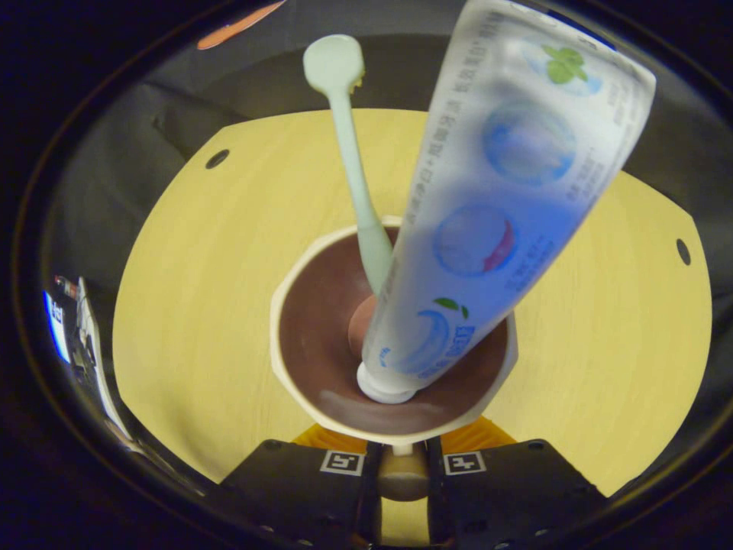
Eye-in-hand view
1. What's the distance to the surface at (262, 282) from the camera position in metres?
0.237 metres
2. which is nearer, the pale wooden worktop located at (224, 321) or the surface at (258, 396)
The surface at (258, 396)
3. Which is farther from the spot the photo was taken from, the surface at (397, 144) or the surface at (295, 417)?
The surface at (397, 144)
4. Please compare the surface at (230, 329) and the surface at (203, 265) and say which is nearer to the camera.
The surface at (230, 329)
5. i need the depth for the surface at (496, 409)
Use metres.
0.160 metres
